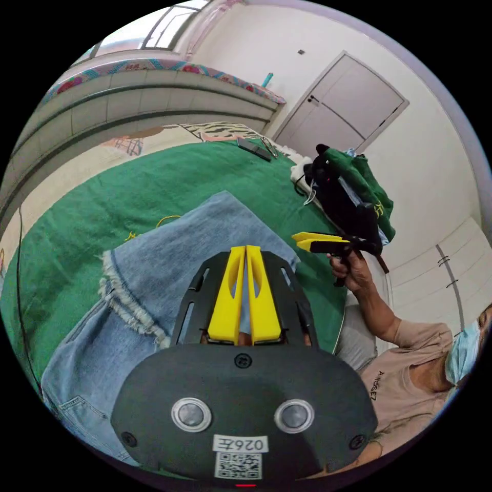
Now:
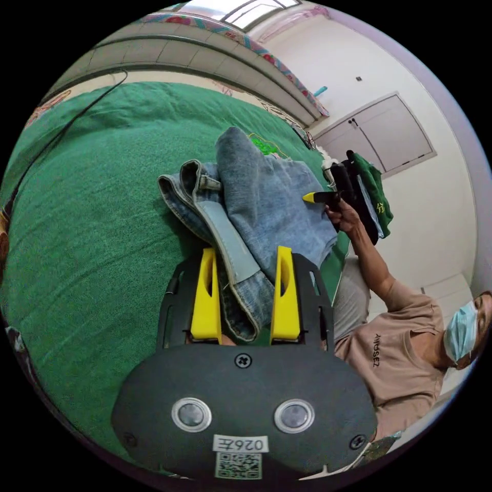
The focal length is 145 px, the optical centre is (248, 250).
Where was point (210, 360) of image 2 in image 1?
on the gripper
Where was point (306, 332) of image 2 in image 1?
on the gripper
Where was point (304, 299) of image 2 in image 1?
on the gripper
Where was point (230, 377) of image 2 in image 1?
on the gripper
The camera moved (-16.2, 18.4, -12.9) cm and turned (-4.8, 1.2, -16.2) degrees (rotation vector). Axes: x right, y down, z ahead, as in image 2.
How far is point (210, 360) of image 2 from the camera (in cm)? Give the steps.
In image 1: it moves with the camera, so can't triangulate
Depth by eye ≈ 4.5 cm
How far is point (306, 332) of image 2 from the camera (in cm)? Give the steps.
In image 1: it moves with the camera, so can't triangulate
Depth by eye ≈ 6.2 cm
